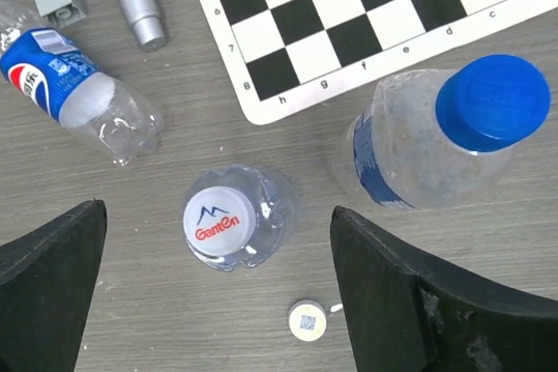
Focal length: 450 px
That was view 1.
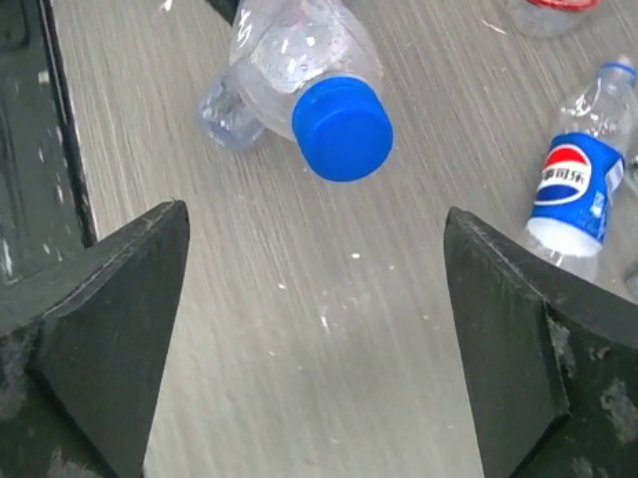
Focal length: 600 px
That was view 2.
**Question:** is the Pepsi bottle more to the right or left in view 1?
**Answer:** left

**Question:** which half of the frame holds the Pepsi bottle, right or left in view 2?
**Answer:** right

